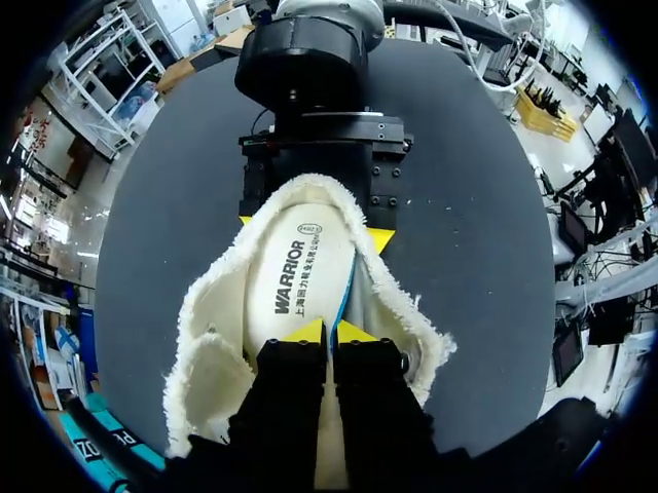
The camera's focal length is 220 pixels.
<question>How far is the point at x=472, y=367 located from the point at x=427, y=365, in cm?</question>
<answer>about 11.8 centimetres</answer>
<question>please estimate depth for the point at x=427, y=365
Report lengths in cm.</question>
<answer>about 7.4 centimetres</answer>
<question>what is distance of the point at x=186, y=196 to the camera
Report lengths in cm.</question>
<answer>about 21.5 centimetres</answer>
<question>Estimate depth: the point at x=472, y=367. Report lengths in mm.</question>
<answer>about 135 millimetres</answer>
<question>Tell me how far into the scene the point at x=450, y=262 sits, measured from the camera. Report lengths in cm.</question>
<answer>about 16.5 centimetres</answer>
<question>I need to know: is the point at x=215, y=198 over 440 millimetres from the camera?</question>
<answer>no</answer>
